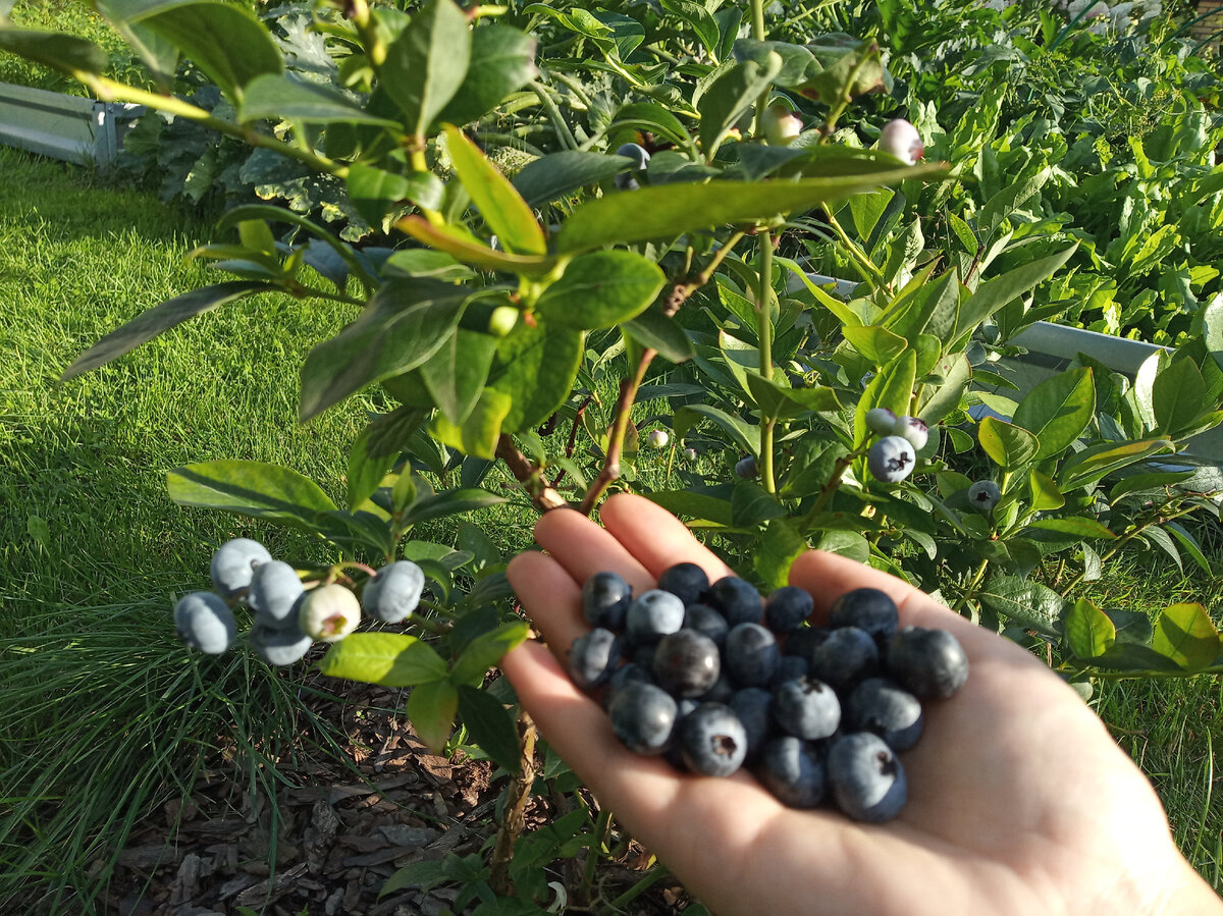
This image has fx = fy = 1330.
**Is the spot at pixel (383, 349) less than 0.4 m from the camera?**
Yes

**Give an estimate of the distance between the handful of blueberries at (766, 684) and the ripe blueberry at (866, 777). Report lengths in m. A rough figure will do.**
0.03

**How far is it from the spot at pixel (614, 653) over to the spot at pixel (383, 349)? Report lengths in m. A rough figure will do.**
0.10

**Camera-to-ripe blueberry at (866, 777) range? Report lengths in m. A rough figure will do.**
0.26

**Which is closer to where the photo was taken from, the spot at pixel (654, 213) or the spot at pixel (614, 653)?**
spot at pixel (654, 213)

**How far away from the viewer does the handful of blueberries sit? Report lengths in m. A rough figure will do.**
0.28

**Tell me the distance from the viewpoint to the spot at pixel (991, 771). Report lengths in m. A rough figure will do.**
0.27

